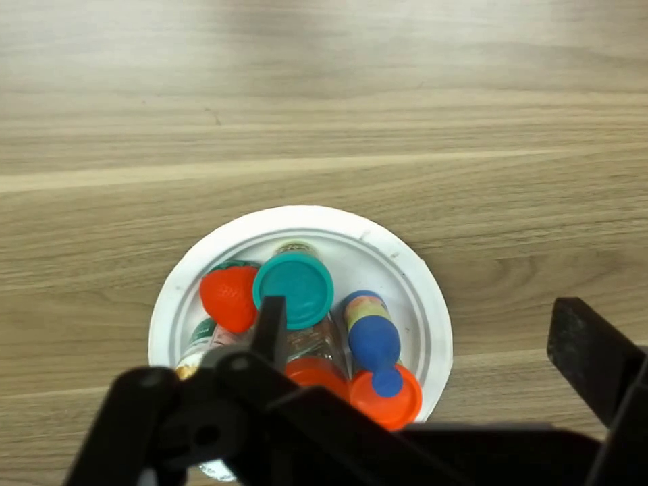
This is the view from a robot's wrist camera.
The distance between the lens and point (410, 101) is 0.34 metres.
From the viewpoint of this photo, the white plate at pixel (304, 216) is 0.33 metres away.
Relative to the camera, point (30, 260) sits at a depth of 0.35 metres.
The straight-line distance between point (30, 260) and the white plate at pixel (304, 216) is 0.20 metres.
The distance between the lens and point (246, 291) is 0.32 metres.
